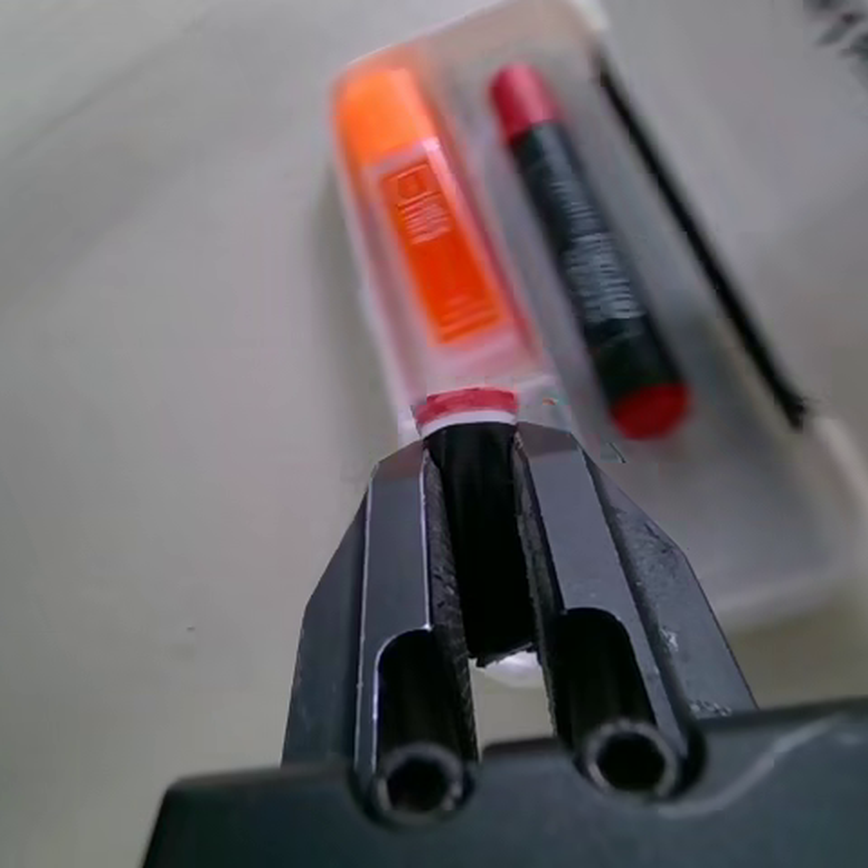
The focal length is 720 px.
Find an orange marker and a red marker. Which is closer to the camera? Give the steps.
Orange marker: at (393, 136), depth ≈ 20.8 cm
Red marker: at (646, 389), depth ≈ 16.1 cm
Comparison: 16.1 < 20.8
Closer to the camera: red marker
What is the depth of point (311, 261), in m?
0.217
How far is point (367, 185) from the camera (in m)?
0.209
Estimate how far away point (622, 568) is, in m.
0.067
